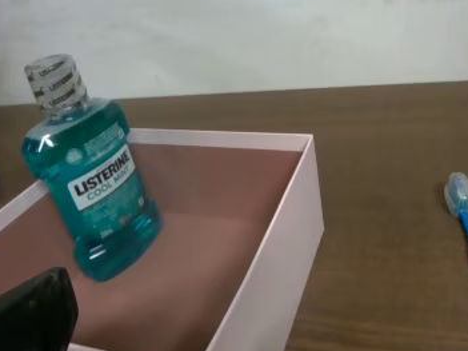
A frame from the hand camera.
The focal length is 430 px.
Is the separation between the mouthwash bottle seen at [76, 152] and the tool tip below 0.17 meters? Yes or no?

No.

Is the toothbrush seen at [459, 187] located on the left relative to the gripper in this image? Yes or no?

No.

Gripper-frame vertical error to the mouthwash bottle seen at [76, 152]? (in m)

0.066 down

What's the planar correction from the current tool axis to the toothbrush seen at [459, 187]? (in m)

0.146 right / 0.119 down

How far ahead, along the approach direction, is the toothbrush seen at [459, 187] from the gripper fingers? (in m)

0.236

